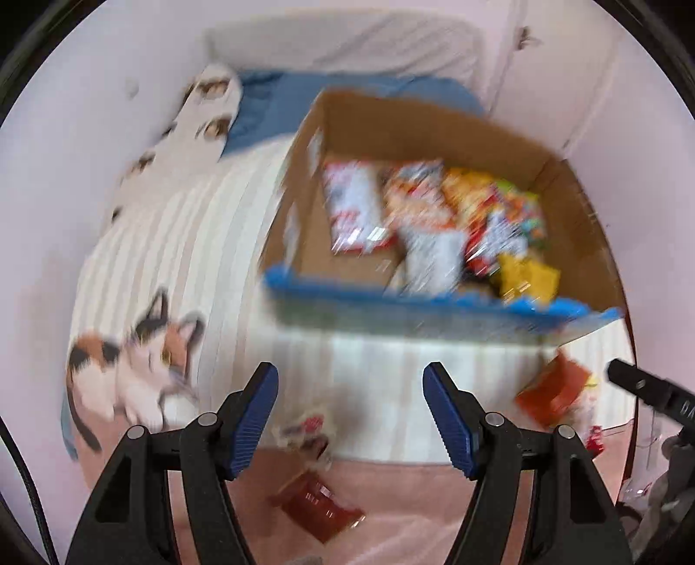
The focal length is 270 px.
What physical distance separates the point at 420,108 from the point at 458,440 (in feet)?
1.030

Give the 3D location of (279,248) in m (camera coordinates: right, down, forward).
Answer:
(-0.047, -0.030, 0.172)

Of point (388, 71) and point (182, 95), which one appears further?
point (388, 71)

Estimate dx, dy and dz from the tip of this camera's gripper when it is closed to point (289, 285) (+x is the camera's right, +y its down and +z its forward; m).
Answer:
(-0.035, -0.040, 0.022)

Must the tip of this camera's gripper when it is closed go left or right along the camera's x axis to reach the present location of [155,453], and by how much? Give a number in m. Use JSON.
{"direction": "left", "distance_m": 0.061}

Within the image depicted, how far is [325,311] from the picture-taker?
0.195 meters

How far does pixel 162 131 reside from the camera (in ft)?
2.476

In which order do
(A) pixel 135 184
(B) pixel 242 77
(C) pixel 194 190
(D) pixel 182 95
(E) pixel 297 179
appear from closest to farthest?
(E) pixel 297 179, (C) pixel 194 190, (A) pixel 135 184, (D) pixel 182 95, (B) pixel 242 77

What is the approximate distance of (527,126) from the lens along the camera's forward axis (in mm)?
1272

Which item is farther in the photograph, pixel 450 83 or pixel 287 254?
pixel 450 83

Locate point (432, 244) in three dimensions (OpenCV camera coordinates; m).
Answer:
(0.077, -0.047, 0.243)

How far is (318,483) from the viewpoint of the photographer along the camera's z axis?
205mm

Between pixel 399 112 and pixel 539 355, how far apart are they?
0.321 m

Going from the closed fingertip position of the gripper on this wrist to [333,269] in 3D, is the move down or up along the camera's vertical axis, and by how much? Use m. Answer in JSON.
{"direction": "up", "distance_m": 0.058}

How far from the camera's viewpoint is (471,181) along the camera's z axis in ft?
0.934

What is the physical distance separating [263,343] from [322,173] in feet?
0.648

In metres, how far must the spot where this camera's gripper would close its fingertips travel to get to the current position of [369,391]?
0.115

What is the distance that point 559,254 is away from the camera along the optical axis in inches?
10.27

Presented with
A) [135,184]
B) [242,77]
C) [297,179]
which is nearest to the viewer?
[297,179]

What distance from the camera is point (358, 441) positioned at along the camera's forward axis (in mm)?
218

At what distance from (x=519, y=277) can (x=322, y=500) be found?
0.965ft

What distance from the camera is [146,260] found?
10.22 inches

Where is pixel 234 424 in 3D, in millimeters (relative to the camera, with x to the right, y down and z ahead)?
(-36, 40, 71)

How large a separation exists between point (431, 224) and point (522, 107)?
69.74 inches

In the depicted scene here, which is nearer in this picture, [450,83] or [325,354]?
[325,354]

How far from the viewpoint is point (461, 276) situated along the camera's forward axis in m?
0.259

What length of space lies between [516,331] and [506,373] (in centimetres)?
5.6
